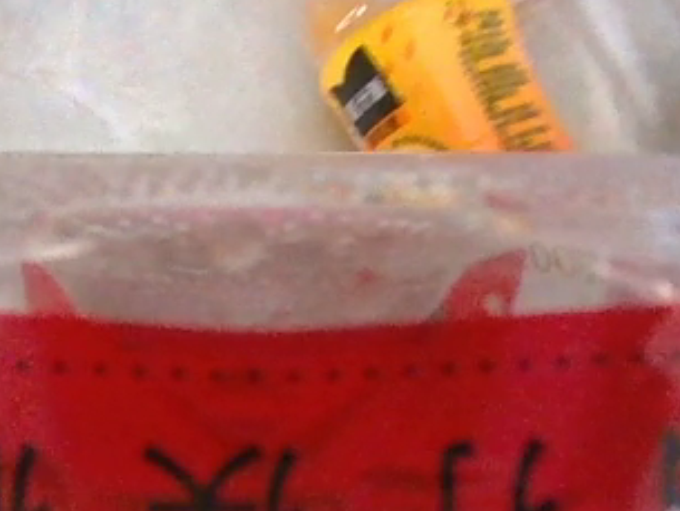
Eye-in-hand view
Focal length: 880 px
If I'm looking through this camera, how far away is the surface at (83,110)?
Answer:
10.8 inches
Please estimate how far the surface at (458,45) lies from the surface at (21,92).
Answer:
5.2 inches
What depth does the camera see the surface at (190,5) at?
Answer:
11.8 inches
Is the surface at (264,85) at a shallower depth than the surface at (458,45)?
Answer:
No
